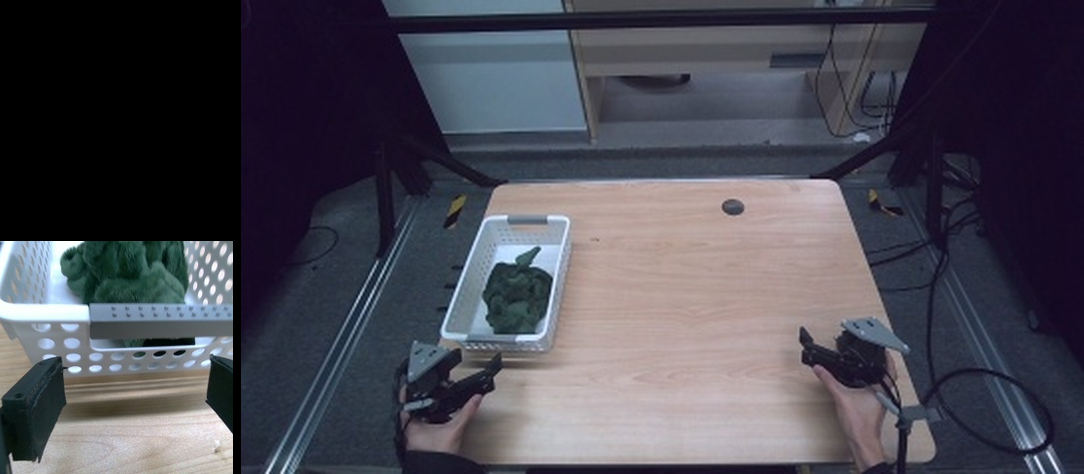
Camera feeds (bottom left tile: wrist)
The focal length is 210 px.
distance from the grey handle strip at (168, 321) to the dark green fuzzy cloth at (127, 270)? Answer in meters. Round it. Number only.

0.06

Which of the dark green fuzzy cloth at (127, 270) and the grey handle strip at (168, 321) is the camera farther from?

dark green fuzzy cloth

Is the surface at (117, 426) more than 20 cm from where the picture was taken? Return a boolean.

false

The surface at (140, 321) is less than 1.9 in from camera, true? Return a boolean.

false

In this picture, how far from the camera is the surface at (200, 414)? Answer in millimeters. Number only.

155

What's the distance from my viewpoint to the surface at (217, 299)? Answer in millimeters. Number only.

189

